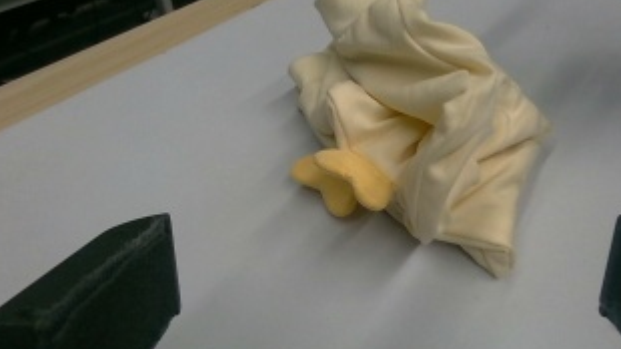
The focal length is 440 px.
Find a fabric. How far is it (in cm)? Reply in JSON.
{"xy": [439, 149], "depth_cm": 18.9}
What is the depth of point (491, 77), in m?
0.194
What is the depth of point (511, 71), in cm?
38.1
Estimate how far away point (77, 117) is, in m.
0.324
